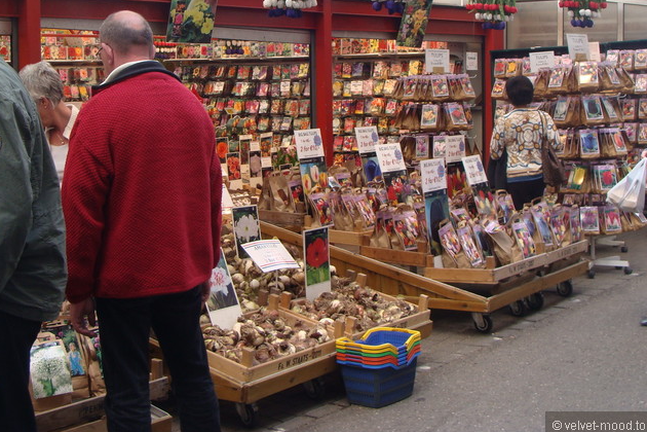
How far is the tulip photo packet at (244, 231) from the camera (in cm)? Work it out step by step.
Edges: (240, 206), (247, 256)
True size: about 31.0 cm
Size in the image = sqrt((247 - 240)^2 + (256 - 206)^2) = 50 px
Focal length: about 830 px
Depth = focal length * true size / size in the image = 830 * 31.0 / 50 = 514.6 cm
